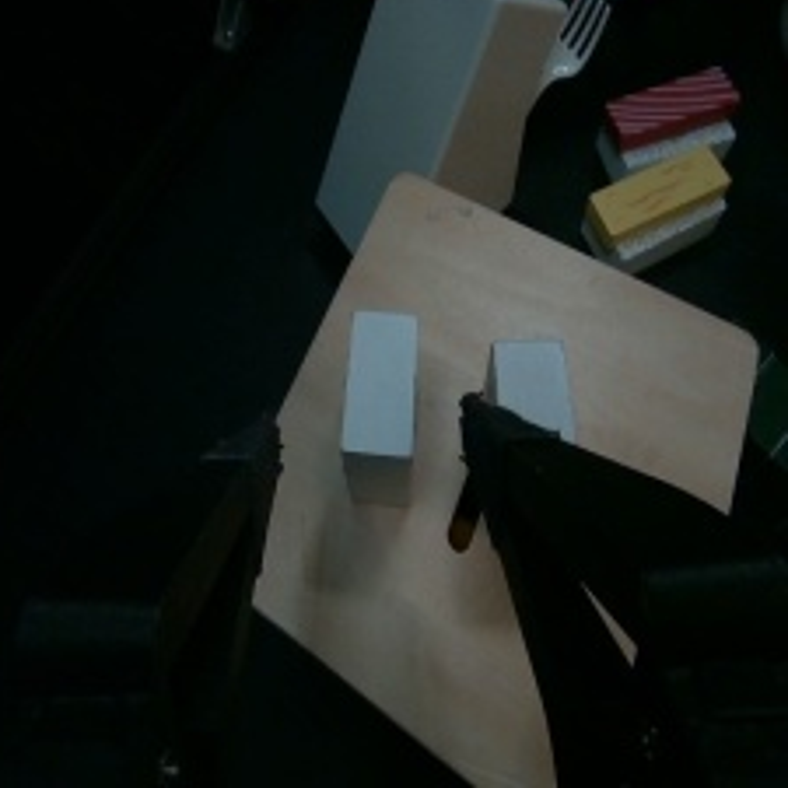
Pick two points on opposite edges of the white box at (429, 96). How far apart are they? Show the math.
Actual size ≈ 9.0 cm
Edge pixels: (356, 74), (524, 125)
Apparent size = √((524 − 356)² + (125 − 74)²) = 176 px
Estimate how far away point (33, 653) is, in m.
0.070
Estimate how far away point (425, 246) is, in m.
0.212
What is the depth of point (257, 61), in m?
0.396
